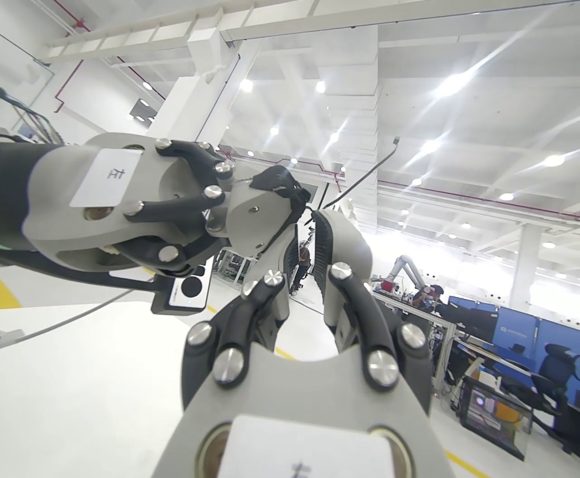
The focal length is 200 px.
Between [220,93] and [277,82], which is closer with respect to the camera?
[220,93]

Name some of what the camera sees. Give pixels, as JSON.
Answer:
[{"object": "zip tie", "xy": [371, 171]}]

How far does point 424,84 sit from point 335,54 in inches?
59.11

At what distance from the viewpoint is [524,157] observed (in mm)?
3516

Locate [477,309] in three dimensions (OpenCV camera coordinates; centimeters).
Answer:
(207.0, 104.9, 246.4)

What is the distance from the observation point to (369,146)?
4.020m

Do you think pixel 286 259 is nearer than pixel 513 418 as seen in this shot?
Yes

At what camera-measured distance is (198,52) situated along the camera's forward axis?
7.616 feet

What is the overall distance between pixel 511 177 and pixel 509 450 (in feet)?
13.908

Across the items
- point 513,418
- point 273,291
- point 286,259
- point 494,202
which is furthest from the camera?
point 494,202

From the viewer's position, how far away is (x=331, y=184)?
6.284 m

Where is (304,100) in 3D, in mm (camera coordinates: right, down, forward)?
(-63, -2443, 3992)

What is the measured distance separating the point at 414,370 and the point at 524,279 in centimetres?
642.6

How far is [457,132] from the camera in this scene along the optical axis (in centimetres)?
356.7

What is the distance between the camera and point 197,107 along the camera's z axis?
7.110ft

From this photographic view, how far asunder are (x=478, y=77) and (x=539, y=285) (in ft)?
15.625

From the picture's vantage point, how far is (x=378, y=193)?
573.0 cm

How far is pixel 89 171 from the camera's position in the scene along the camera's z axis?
0.109 metres
